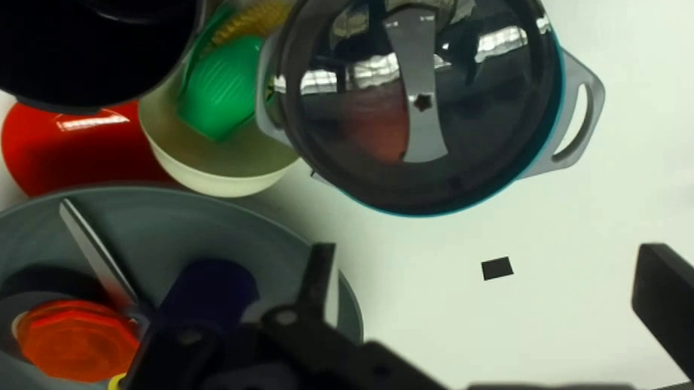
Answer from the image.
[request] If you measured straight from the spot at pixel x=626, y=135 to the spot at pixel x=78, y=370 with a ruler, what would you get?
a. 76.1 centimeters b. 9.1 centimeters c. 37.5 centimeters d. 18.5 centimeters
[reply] c
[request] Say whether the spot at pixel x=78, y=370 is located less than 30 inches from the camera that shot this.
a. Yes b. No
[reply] a
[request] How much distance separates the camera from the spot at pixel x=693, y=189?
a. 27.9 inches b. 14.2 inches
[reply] b
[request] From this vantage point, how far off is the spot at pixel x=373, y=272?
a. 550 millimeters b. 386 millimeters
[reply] b
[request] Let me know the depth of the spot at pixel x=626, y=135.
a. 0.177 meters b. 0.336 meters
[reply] b
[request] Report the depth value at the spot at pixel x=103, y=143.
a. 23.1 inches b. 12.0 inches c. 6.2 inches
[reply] b
